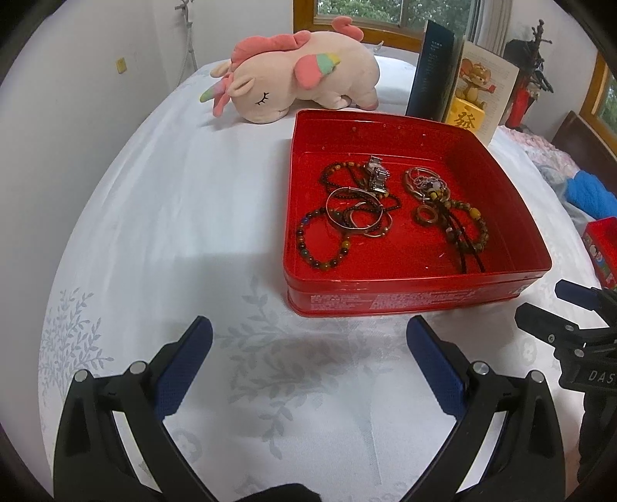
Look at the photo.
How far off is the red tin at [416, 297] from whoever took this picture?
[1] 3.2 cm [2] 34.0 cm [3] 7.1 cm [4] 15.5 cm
[4]
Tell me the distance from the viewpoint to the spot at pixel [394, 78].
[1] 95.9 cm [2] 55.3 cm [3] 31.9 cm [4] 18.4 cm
[2]
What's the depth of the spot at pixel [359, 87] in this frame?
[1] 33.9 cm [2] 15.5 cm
[1]
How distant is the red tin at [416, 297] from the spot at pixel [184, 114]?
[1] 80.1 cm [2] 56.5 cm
[2]
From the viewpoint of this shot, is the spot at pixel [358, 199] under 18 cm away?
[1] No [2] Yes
[1]
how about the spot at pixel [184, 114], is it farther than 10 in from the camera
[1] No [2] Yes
[2]
